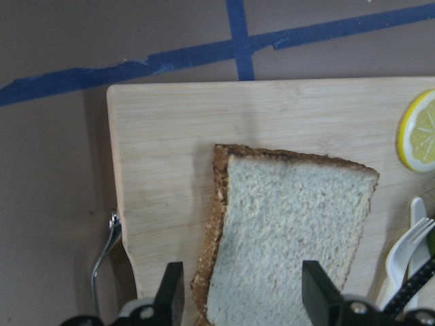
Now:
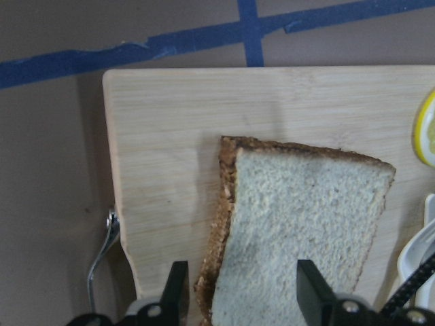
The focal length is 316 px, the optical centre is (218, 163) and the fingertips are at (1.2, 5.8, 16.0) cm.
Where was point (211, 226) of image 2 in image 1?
[206, 227]
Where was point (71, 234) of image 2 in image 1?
[76, 235]
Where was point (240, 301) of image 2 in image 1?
[234, 298]
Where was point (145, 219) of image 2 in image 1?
[145, 221]
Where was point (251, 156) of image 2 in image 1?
[242, 162]
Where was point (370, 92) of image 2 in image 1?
[353, 103]
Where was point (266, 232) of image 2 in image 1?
[257, 233]
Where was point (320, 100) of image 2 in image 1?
[307, 110]
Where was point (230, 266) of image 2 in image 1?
[224, 264]
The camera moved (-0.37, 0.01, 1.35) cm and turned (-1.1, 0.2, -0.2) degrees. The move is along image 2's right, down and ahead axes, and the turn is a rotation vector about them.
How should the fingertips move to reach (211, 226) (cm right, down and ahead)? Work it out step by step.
Match in image 1: (206, 227)
Lens distortion: small
With the camera's turn undone = (206, 227) rotated by (1.1, -0.2, 0.2) degrees = (205, 221)
Shift in x = 205 - 211 = -6 px, too small to triangulate
Estimated depth: about 16.4 cm
Right of the camera = (x - centre x) * depth / focal length = (211 - 218) * 16.4 / 316 = -0.4 cm
Down from the camera = (y - centre y) * depth / focal length = (226 - 163) * 16.4 / 316 = 3.3 cm
Offset = (right, down, depth) - fingertips = (-0.4, 3.3, 16.4) - (1.2, 5.8, 16.0) = (-1.6, -2.5, 0.4) cm
Between the fingers? no
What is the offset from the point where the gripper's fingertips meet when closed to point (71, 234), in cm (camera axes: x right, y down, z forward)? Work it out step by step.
Match in image 1: (76, 235)
Lens distortion: small
With the camera's turn undone = (76, 235) rotated by (1.1, -0.2, 0.2) degrees = (75, 228)
Shift in y = 228 - 234 = -6 px, too small to triangulate
Estimated depth: about 15.3 cm
Right of the camera = (x - centre x) * depth / focal length = (71 - 218) * 15.3 / 316 = -7.1 cm
Down from the camera = (y - centre y) * depth / focal length = (234 - 163) * 15.3 / 316 = 3.4 cm
Offset = (right, down, depth) - fingertips = (-7.1, 3.4, 15.3) - (1.2, 5.8, 16.0) = (-8.3, -2.4, -0.7) cm
Between the fingers? no
